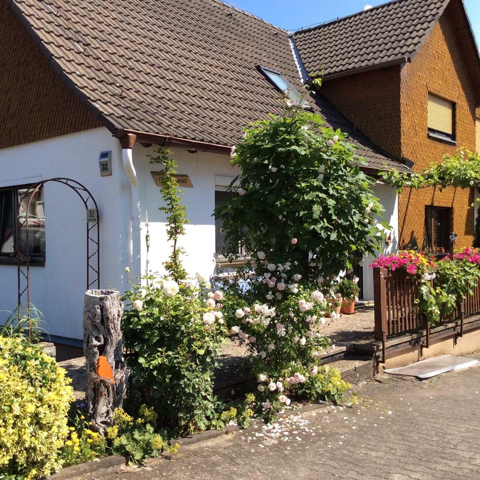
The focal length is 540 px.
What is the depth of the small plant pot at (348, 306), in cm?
1057.8
